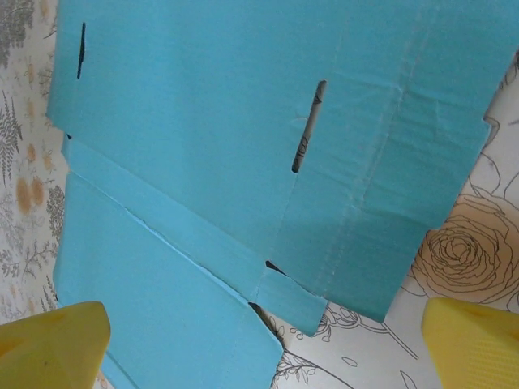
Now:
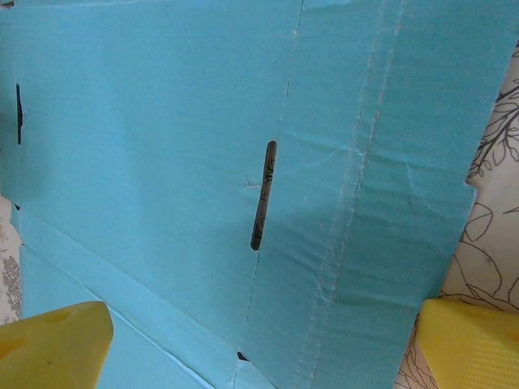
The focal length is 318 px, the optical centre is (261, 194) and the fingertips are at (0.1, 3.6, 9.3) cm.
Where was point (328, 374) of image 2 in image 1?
[348, 270]
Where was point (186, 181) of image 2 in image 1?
[238, 113]
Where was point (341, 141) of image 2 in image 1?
[385, 79]
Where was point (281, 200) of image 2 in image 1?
[325, 129]
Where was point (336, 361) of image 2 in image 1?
[356, 259]
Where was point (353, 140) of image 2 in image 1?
[396, 78]
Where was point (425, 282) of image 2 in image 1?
[439, 203]
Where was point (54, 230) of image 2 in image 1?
[104, 158]
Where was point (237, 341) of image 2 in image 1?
[267, 251]
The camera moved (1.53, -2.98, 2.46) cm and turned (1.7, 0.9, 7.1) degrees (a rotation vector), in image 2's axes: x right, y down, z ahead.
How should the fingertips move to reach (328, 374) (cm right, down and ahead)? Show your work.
Same point in image 1: (348, 270)
Lens distortion: small
Without the rotation = (348, 270) rotated by (-1.7, -0.9, -7.1) degrees = (353, 269)
Parallax in y = 269 − 374 = -105 px
Pixels from centre = 269 − 194 = 75 px
Depth = (focal length × move down − pixels from centre × move ahead) ÷ parallax = (318 × (-2.98) − 75 × 2.46) ÷ (-105) = (-947.64 − 184.5) ÷ (-105) = -1132.14 ÷ (-105) = 10.8 cm
Right of the camera = (x − centre x) × depth ÷ focal length = (328 − 261) × 10.8 ÷ 318 = 2.3 cm
Down from the camera = (y − centre y) × depth ÷ focal length = (374 − 194) × 10.8 ÷ 318 = 6.1 cm
Offset = (right, down, depth) − fingertips = (2.3, 6.1, 10.8) − (0.1, 3.6, 9.3) = (2.2, 2.5, 1.5) cm
Between the fingers? no
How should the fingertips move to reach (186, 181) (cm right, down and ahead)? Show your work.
Same point in image 1: (238, 113)
Lens distortion: small
Without the rotation = (238, 113) rotated by (-1.7, -0.9, -7.1) degrees = (224, 127)
Parallax in y = 127 − 181 = -54 px
Pixels from centre = 127 − 194 = -67 px
Depth = (focal length × move down − pixels from centre × move ahead) ÷ parallax = (318 × (-2.98) − (-67) × 2.46) ÷ (-54) = (-947.64 − (-164.82)) ÷ (-54) = -782.82 ÷ (-54) = 14.5 cm
Right of the camera = (x − centre x) × depth ÷ focal length = (186 − 261) × 14.5 ÷ 318 = -3.4 cm
Down from the camera = (y − centre y) × depth ÷ focal length = (181 − 194) × 14.5 ÷ 318 = -0.6 cm
Offset = (right, down, depth) − fingertips = (-3.4, -0.6, 14.5) − (0.1, 3.6, 9.3) = (-3.5, -4.2, 5.2) cm
Between the fingers? no
